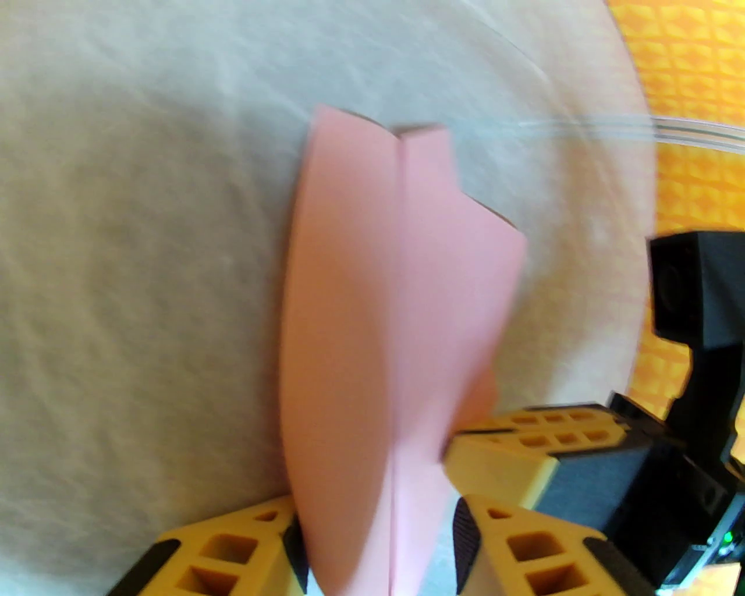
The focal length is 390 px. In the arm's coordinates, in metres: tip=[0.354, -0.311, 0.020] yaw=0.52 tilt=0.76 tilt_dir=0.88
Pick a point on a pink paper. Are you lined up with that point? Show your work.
Pink paper: pixel (402, 272)
Spot straight below the gripper: (343, 488)
Offset right in the image ≈ 0.021 m
Offset up in the image ≈ 0.053 m
Image right, in the arm's axes = (cos(yaw), sin(yaw)) = (cos(0.52), sin(0.52)) = (0.868, 0.497)
Image up, in the arm's axes = (-sin(yaw), cos(yaw)) = (-0.497, 0.868)
Move = offset right × image right + offset up × image up = 0.021 × (0.868, 0.497) + 0.053 × (-0.497, 0.868) = (-0.008, 0.056) m
Goal = tip + move = (0.354, -0.311) + (-0.008, 0.056) = (0.346, -0.255) m
Length of the move = √((-0.008)² + 0.056²) = 0.057 m
Lined up (within 0.02 m)? 0.057 ≥ 0.02, so no
